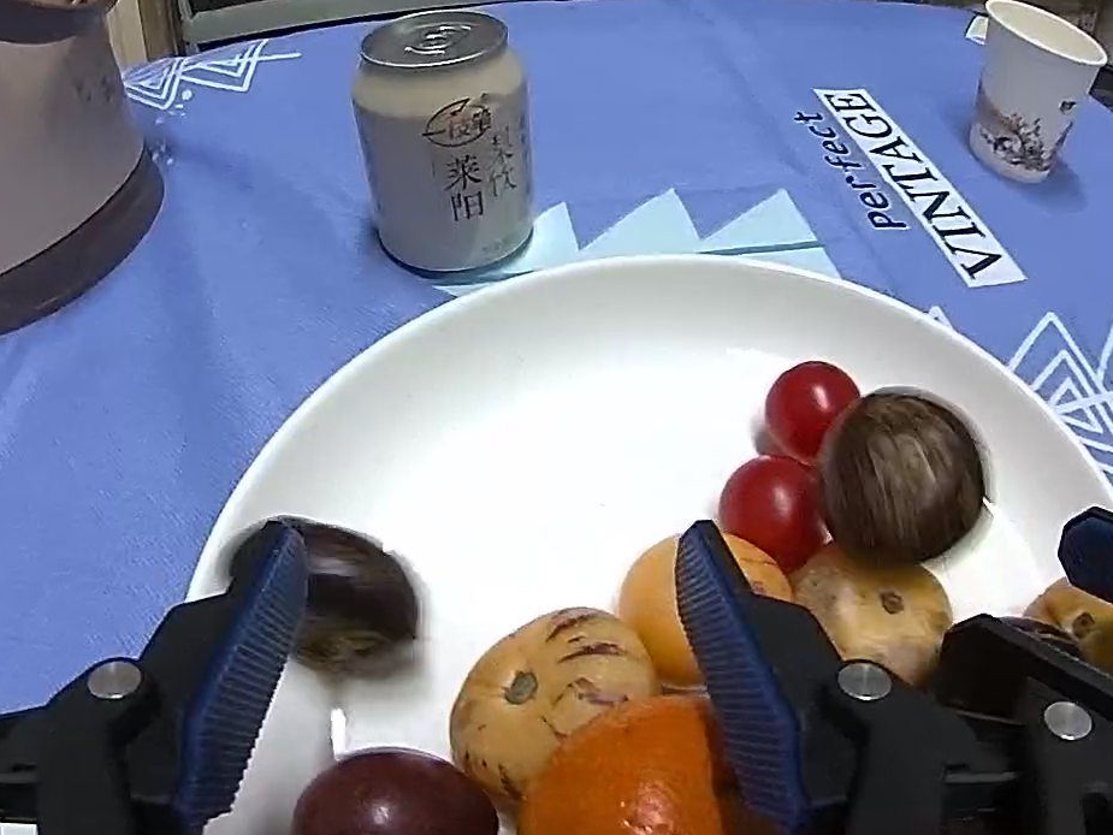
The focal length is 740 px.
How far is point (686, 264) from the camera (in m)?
0.231
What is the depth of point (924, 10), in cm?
48.0
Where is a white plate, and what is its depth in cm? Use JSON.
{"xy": [546, 426], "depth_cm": 22.1}
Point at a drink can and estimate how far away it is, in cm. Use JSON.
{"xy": [439, 94], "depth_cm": 23.8}
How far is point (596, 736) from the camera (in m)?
0.101
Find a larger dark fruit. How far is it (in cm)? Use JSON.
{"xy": [392, 833], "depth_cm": 11.2}
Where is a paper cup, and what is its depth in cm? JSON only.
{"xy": [1041, 67], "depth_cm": 27.2}
